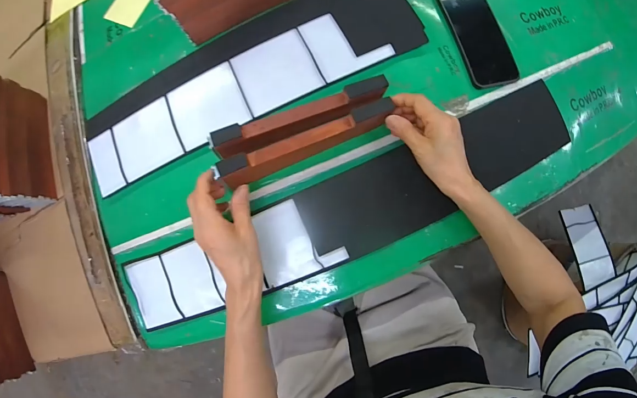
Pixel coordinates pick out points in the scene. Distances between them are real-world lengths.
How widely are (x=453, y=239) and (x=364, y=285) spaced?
0.12 metres

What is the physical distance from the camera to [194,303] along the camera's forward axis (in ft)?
1.29

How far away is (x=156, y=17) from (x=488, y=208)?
1.751 ft

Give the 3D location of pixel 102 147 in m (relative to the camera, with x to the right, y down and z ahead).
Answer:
(-0.308, -0.070, 0.407)

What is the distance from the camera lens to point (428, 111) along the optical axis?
1.068 ft

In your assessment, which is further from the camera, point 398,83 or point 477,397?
point 398,83

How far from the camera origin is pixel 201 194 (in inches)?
12.57

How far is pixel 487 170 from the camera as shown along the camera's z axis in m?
0.38

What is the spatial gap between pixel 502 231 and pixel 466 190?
62 mm

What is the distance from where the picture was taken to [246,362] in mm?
313

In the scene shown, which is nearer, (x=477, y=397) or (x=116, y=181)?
(x=477, y=397)

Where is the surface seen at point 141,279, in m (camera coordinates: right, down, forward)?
(-0.234, 0.114, 0.399)

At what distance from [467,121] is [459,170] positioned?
0.340 feet

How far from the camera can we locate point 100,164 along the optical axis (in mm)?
408

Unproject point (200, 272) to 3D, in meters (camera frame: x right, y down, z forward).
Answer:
(-0.145, 0.094, 0.396)

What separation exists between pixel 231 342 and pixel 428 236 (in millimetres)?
247

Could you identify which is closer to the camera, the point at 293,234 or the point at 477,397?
the point at 477,397

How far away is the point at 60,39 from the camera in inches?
17.45

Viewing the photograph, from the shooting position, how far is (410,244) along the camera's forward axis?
1.238 ft

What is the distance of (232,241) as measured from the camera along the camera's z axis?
1.064ft

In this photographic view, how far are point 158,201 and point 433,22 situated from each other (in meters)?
0.44
